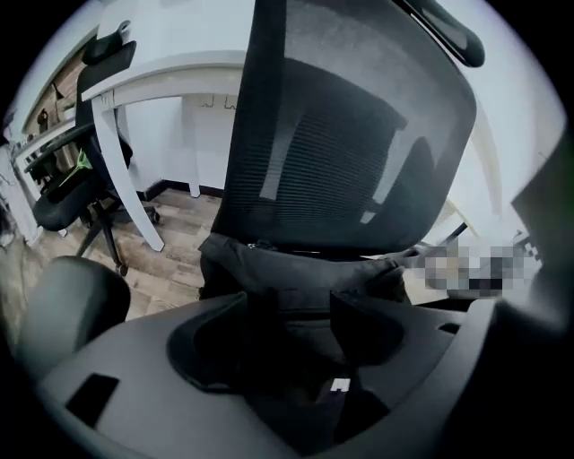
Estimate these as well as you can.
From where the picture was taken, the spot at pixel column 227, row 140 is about 65.9 centimetres away.
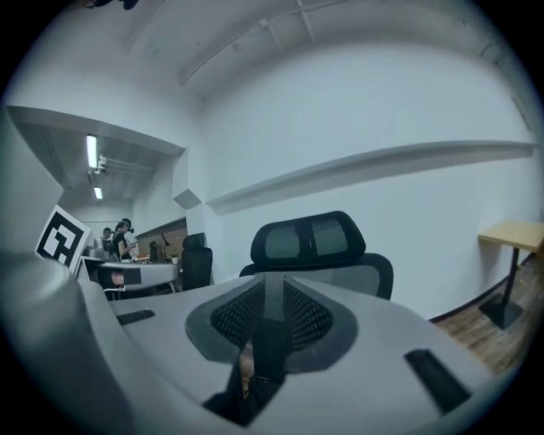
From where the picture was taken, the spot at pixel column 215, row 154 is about 116.7 centimetres away.
